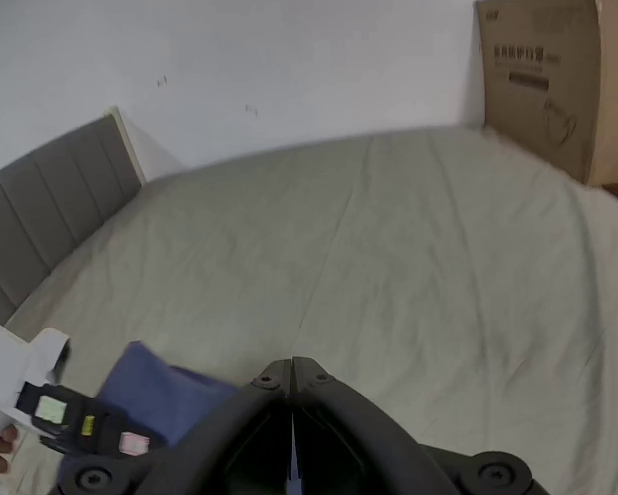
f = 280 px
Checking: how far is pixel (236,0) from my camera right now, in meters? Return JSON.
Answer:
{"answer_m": 0.727}
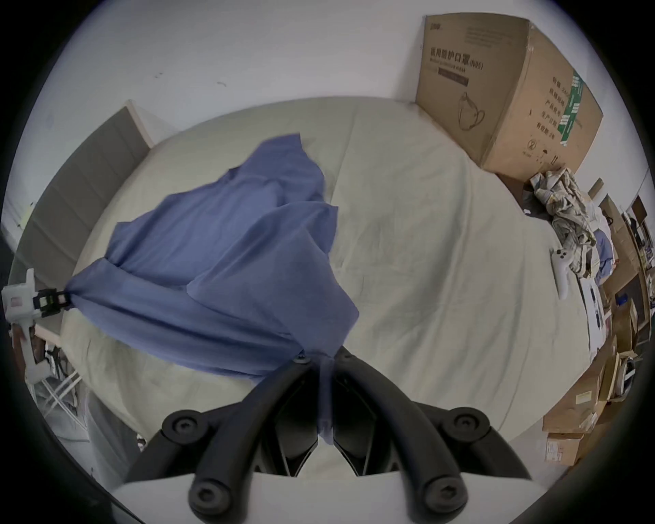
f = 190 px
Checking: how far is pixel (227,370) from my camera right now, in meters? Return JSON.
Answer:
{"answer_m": 0.189}
